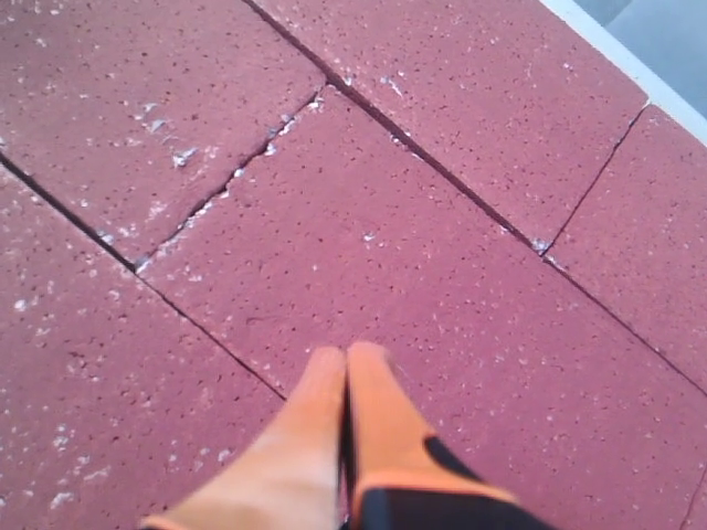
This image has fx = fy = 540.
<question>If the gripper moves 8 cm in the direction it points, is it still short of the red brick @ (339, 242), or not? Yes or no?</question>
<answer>yes</answer>
